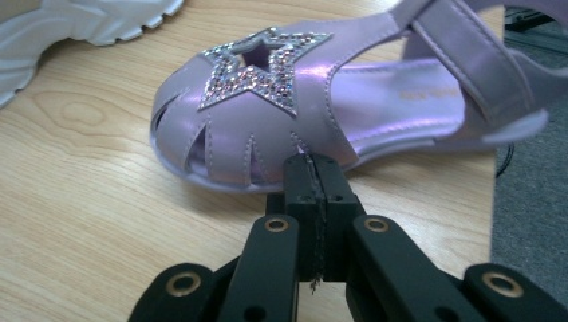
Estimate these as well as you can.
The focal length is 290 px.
> So how far away from us is pixel (292,122) in this picture? Answer in a sentence.
In camera coordinates, pixel (292,122) has a depth of 4.4 inches.
> Say which is nearer to the lens: pixel (314,118) or pixel (493,258). Answer in a sentence.
Of the two, pixel (314,118) and pixel (493,258), the one nearest the camera is pixel (314,118).
> Distance of pixel (292,122) relative to pixel (303,32)? Answer in a sentence.
The direct distance between pixel (303,32) and pixel (292,122) works out to 1.5 inches.
> distance camera pixel (303,32)
Answer in a sentence.
Pixel (303,32) appears at a camera distance of 4.6 inches.
> how far away is pixel (319,173) from the camera in this shot
Answer in a sentence.
The range from the camera to pixel (319,173) is 3.5 inches.
> How far from the camera would you say pixel (102,136) is? Answer in a sentence.
Along the camera's viewing axis, pixel (102,136) is 5.7 inches out.
